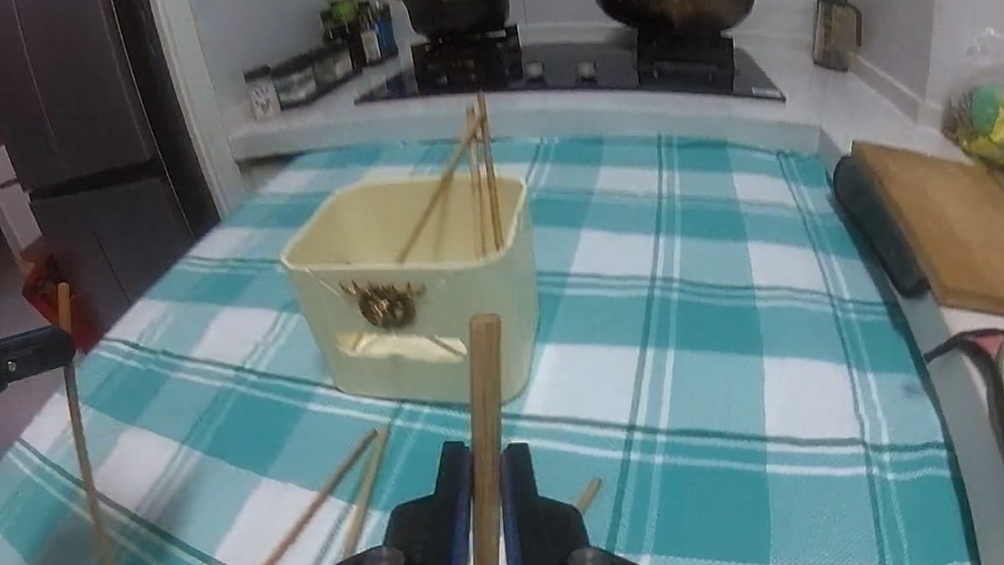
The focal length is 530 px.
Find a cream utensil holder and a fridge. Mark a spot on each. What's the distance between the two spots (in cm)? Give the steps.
Cream utensil holder: at (388, 321), depth ~ 34.2 cm
Fridge: at (78, 150), depth ~ 97.3 cm
Offset in the image plane ~ 102.2 cm
Depth offset = 97.3 - 34.2 = 63.1 cm
Total distance = sqrt(offset in the image plane**2 + depth offset**2) = sqrt(102.2**2 + 63.1**2) = 120.1 cm
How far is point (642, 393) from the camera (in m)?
0.368
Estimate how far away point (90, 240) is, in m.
1.189
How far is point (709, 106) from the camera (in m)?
0.676
